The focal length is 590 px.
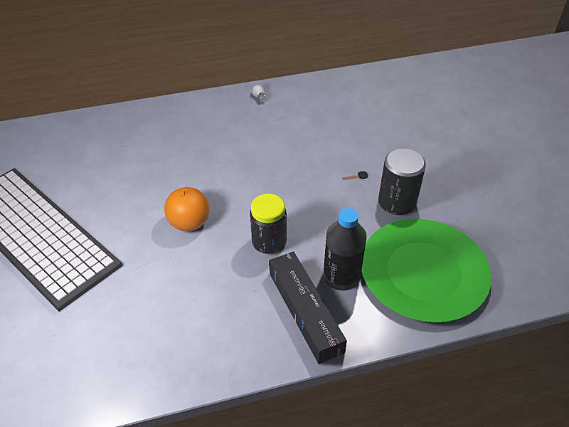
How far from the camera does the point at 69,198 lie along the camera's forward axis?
1.15 m

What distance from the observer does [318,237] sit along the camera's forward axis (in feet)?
3.54

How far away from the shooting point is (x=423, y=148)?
4.089 ft

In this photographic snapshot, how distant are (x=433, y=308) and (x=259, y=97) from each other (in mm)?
642

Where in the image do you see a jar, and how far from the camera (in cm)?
(268, 223), 99.2 cm

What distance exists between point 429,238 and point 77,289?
624 millimetres

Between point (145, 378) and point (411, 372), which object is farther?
point (411, 372)

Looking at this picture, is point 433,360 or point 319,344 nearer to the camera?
point 319,344

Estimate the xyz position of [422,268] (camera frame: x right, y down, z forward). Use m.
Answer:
(0.241, 0.096, 1.025)

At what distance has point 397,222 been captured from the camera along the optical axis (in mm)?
1084

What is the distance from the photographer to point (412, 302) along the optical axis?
38.25 inches

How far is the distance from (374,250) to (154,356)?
41.6 cm

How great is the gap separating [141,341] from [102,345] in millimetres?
62

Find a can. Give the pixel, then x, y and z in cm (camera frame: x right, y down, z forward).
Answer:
(401, 181), at (20.9, -5.7, 104.7)

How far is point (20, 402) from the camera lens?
0.87m

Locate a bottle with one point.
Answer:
[344,251]

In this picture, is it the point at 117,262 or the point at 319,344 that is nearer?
the point at 319,344

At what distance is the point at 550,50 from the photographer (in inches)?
59.13

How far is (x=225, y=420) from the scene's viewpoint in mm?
1706

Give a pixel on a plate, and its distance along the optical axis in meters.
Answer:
(426, 270), 1.022 meters

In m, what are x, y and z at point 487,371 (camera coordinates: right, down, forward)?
(0.626, 0.488, 1.807)
